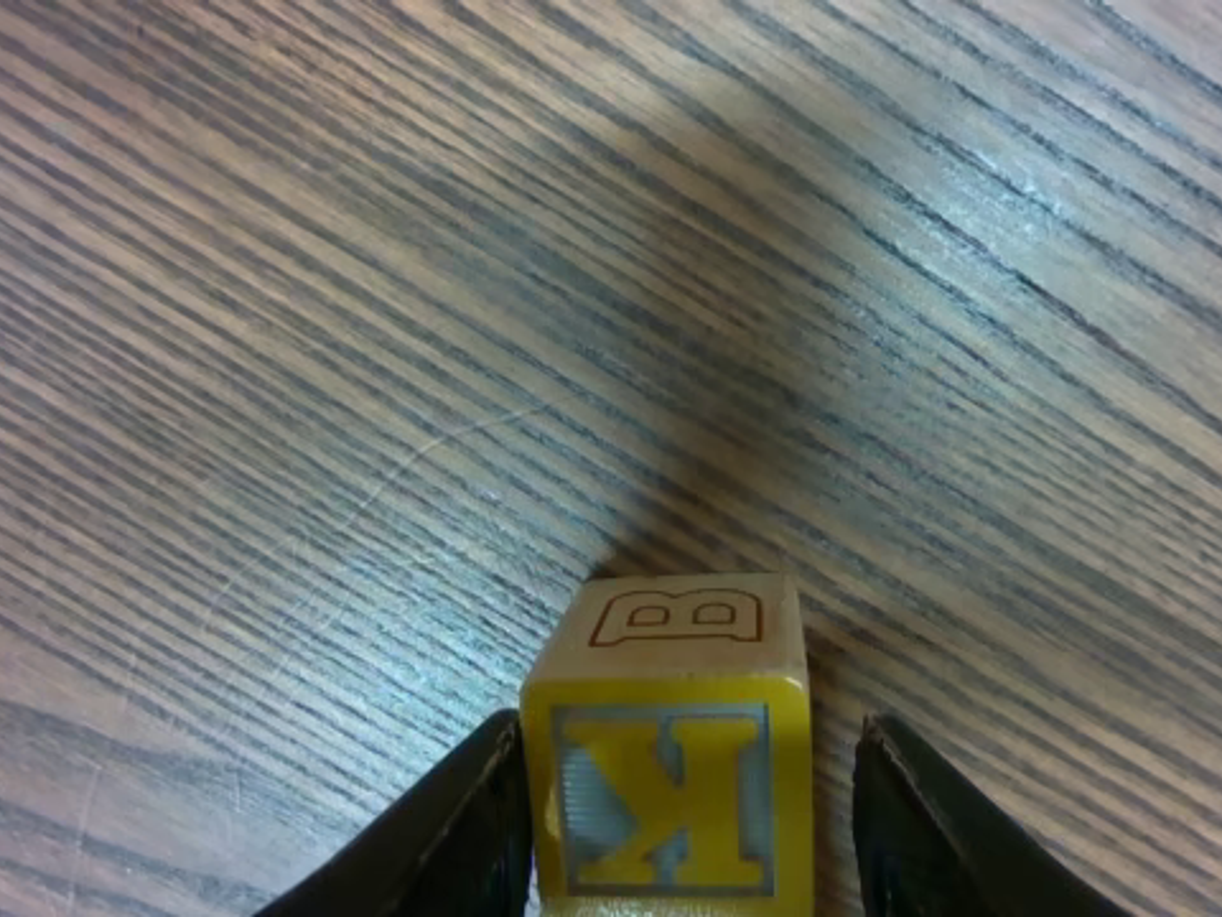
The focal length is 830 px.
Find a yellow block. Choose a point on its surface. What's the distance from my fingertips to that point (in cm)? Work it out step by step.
Where the fingertips would meet: at (689, 759), depth ≈ 9.5 cm
Yellow block: at (665, 691), depth ≈ 8.4 cm
Ahead = object depth − fingertip depth = 8.4 − 9.5 = -1.1 cm
Right of the fingertips ≈ -0.2 cm
Down from the fingertips ≈ -1.1 cm
Straight-line distance = √(ahead² + right² + down²) = √((-1.1)² + (-0.2)² + (-1.1)²) = 1.6 cm
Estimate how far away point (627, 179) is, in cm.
10.3
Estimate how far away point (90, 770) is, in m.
0.126
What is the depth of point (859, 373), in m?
0.105
